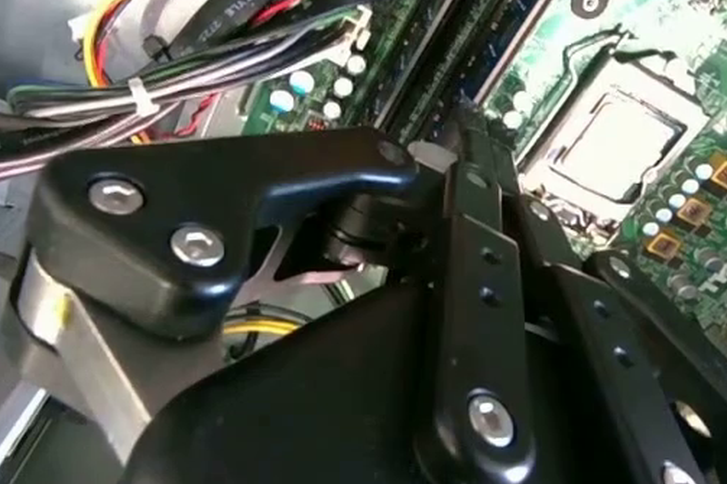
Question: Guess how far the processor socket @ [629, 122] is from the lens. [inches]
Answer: About 7.8 inches.

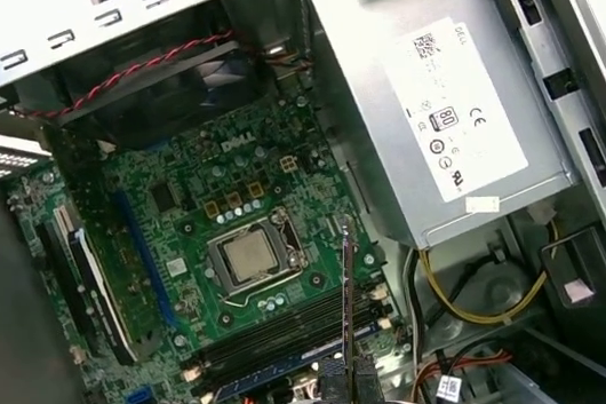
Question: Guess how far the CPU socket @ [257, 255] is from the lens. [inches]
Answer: About 13.4 inches.

